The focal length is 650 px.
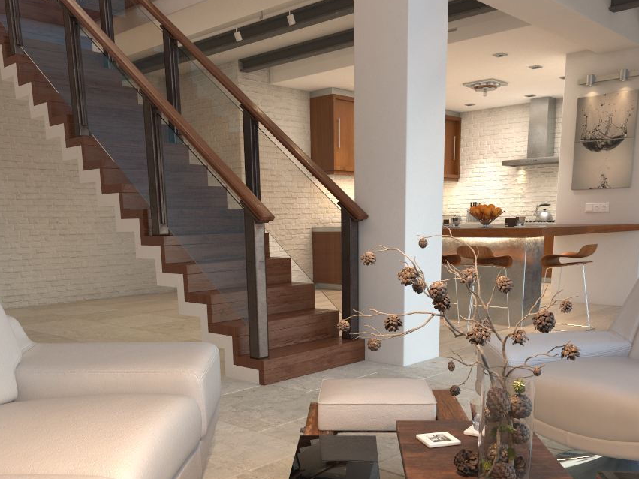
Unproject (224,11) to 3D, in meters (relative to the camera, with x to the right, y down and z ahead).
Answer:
(-0.86, -2.01, 6.47)

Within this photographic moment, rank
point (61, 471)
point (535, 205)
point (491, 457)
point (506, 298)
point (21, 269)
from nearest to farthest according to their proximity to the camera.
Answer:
point (491, 457) → point (61, 471) → point (506, 298) → point (21, 269) → point (535, 205)

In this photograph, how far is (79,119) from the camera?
5.40 meters

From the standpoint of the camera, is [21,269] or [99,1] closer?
[99,1]

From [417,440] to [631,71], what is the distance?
688cm

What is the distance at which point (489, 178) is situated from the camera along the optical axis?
11.7 meters

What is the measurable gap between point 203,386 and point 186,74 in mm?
4111

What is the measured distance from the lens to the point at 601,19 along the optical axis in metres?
6.66

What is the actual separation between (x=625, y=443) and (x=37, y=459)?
182 centimetres

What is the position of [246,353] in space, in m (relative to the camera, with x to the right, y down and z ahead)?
(-0.48, 0.74, 4.25)

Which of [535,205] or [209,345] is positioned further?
[535,205]

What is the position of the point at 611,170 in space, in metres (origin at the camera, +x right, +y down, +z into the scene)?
(3.26, -0.74, 7.65)

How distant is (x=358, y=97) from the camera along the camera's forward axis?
4749 millimetres

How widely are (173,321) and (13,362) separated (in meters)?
4.52

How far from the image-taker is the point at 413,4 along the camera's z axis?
177 inches

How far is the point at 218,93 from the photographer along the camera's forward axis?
5674mm

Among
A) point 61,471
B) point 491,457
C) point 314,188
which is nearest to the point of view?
point 491,457

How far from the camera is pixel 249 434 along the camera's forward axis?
3.06 m

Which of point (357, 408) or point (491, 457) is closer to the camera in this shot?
point (491, 457)

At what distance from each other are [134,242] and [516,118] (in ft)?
21.3

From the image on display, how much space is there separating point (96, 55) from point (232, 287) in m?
2.18

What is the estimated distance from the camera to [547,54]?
808 centimetres

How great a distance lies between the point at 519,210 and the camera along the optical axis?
37.3 feet
